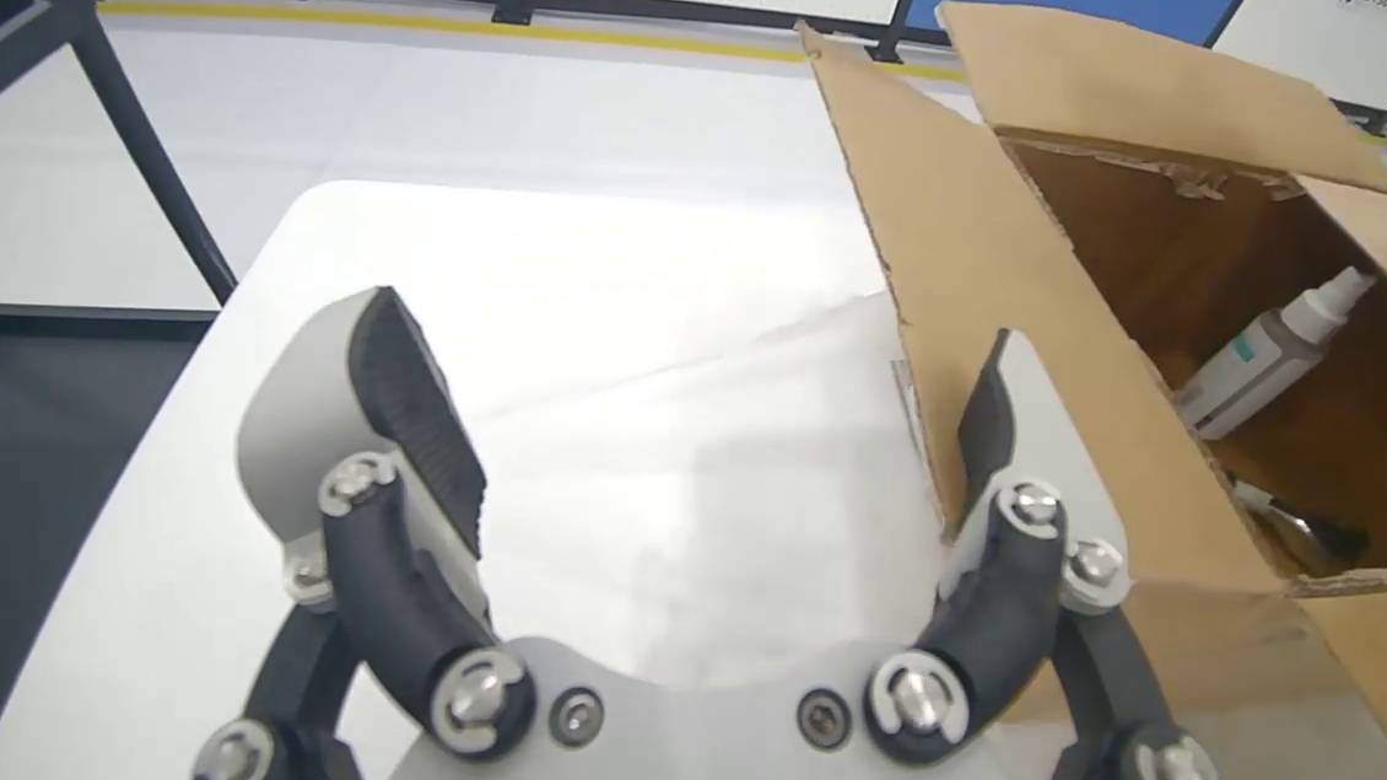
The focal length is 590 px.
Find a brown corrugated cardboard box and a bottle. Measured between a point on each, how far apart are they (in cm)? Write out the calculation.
Brown corrugated cardboard box: at (1143, 194), depth ~ 32.5 cm
Bottle: at (1279, 347), depth ~ 31.2 cm
Gap in the image plane ~ 11.5 cm
Depth gap = 32.5 - 31.2 = 1.3 cm
Straight-line distance = sqrt(gap in the image plane**2 + depth gap**2) = sqrt(11.5**2 + 1.3**2) = 11.6 cm
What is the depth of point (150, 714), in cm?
21.4
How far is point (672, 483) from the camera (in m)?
0.316
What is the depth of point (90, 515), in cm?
47.6
